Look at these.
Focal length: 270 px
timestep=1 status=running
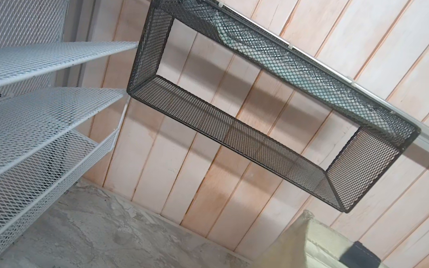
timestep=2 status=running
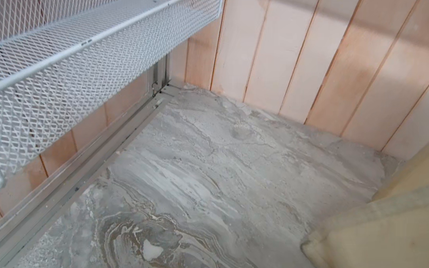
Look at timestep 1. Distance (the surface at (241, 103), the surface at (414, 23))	26.2 cm
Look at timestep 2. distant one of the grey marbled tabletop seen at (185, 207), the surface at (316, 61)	The surface at (316, 61)
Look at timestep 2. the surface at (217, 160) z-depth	36.3 cm
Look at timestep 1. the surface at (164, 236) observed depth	50.8 cm
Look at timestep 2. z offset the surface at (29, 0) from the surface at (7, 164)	11.5 cm
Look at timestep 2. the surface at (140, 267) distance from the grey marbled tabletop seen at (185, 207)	7.9 cm
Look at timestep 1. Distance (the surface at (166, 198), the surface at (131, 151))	11.5 cm
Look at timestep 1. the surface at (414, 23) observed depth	38.7 cm
